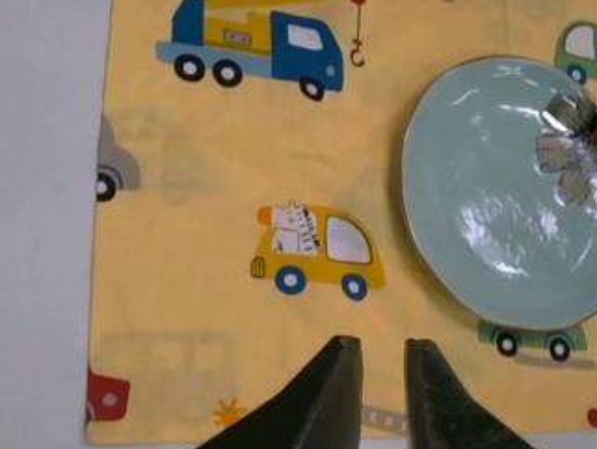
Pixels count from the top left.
(1) Is the point at [166, 375] nearer than 70 centimetres to the camera or not?
[A] No
[B] Yes
Solution: B
(2) Is the point at [337, 53] nearer than 20 centimetres to the camera or not?
[A] No
[B] Yes
Solution: A
(3) Is the point at [43, 280] nearer than 20 centimetres to the camera or not?
[A] Yes
[B] No
Solution: B
(4) Is the point at [166, 94] nearer than 60 centimetres to the camera or not?
[A] Yes
[B] No
Solution: A
(5) Is the point at [181, 136] nearer than 73 centimetres to the camera or not?
[A] Yes
[B] No
Solution: A
